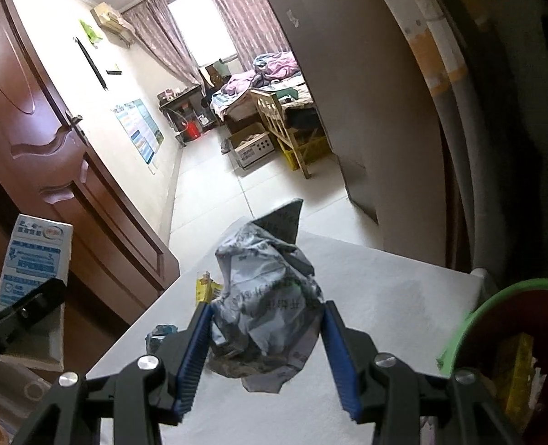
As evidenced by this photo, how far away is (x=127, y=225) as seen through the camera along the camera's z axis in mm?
1103

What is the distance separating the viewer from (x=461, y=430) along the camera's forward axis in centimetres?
4.4

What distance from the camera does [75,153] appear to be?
88.7cm

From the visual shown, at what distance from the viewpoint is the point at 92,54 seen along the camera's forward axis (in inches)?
69.86

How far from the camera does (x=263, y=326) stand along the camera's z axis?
10.2cm

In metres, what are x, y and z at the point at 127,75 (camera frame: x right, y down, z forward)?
(-1.784, -1.857, 2.795)

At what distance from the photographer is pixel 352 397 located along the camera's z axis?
0.068 metres

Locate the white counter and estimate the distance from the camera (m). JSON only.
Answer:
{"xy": [382, 289], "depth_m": 0.369}

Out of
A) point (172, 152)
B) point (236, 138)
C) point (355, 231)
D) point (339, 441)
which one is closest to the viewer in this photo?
point (339, 441)

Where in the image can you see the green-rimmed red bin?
(542, 407)

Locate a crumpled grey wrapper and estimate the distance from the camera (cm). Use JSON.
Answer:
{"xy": [266, 312], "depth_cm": 10.3}

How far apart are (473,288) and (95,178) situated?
1.261 m

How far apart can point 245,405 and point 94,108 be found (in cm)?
197.4

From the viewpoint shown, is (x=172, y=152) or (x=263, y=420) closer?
(x=263, y=420)

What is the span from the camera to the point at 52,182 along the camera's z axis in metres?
0.650

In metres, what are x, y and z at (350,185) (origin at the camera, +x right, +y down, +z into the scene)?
(0.342, -0.167, 1.225)

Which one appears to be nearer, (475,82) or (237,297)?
(237,297)

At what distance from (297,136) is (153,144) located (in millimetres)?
1730

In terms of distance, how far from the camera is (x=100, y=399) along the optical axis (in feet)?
0.192

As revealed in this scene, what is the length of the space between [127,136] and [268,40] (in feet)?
10.678
